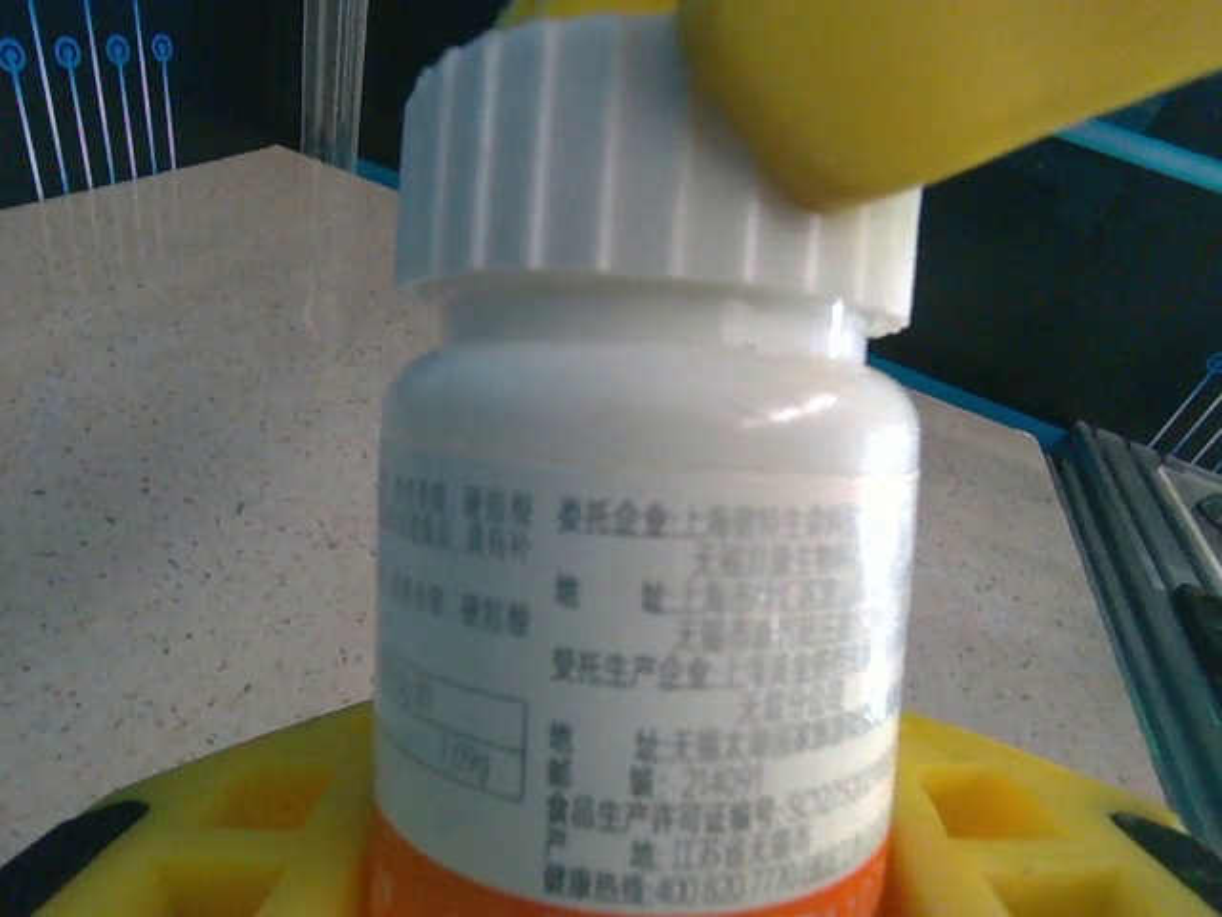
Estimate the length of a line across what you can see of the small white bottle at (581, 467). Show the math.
Real span ≈ 4.2 cm
Opposite edges: (380, 463), (915, 476)
Span in the image = √((915 - 380)² + (476 - 463)²) = 535 px
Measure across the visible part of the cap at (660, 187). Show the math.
Real span ≈ 1.5 cm
Opposite edges: (650, 277), (677, 36)
Span in the image = √((677 - 650)² + (277 - 36)²) = 243 px
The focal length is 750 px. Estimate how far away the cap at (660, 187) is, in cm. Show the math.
Depth = focal length · real span / span in the image = 750 · 1.5 / 243 = 4.6 cm
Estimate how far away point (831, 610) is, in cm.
5.2
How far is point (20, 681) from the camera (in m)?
0.236
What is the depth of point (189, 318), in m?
0.419
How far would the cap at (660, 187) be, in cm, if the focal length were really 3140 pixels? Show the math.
Depth = focal length · real span / span in the image = 3140 · 1.5 / 243 = 19.4 cm
